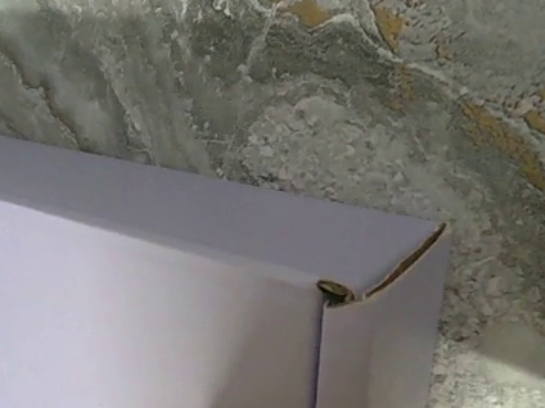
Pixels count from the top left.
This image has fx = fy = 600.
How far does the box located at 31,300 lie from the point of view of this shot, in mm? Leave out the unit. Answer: 103
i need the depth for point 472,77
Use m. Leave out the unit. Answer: 0.097
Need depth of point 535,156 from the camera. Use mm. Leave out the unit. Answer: 94
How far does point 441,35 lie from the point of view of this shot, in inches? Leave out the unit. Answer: 3.9
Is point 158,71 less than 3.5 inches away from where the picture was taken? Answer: Nope
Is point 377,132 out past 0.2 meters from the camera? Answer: Nope
